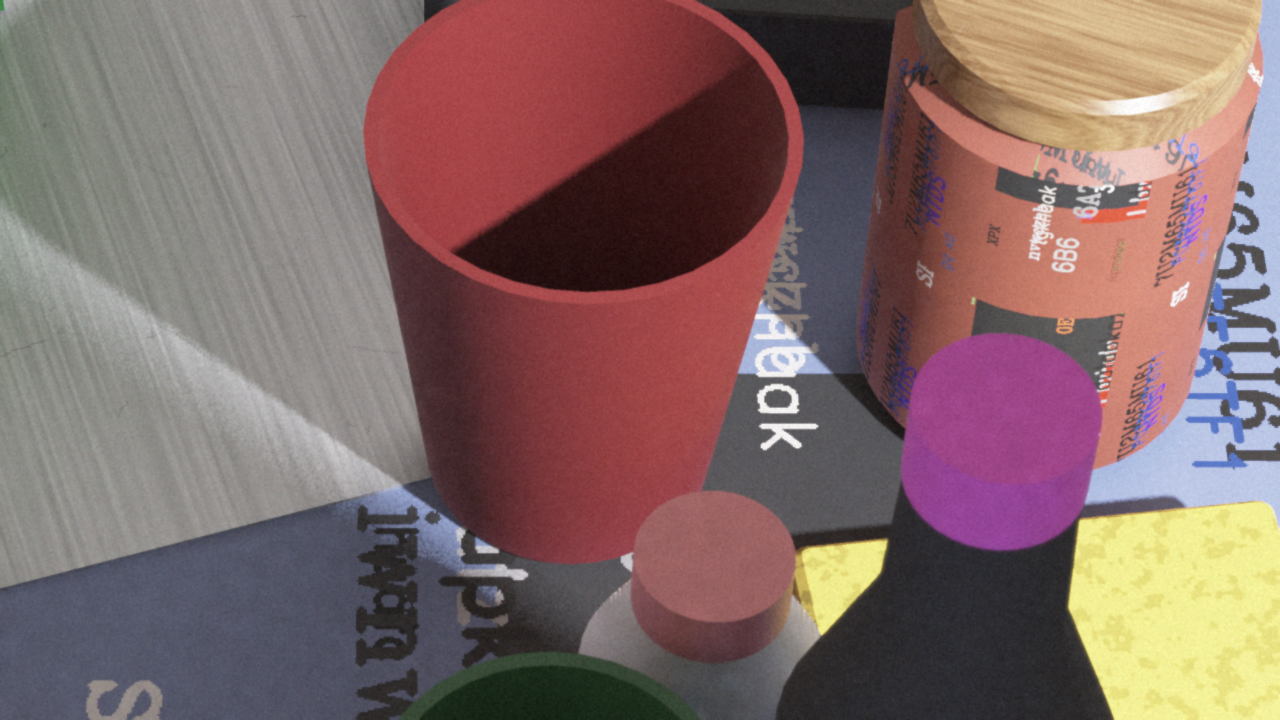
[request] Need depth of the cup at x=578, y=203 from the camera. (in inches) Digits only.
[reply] 36.8
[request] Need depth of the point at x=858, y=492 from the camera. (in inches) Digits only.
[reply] 37.2
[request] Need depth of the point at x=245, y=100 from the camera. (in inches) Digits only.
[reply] 39.7
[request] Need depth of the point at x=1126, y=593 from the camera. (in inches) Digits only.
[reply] 35.3
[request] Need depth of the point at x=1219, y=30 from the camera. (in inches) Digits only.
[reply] 34.2
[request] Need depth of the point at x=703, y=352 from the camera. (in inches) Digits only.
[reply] 34.3
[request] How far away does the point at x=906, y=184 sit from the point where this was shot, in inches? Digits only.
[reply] 35.4
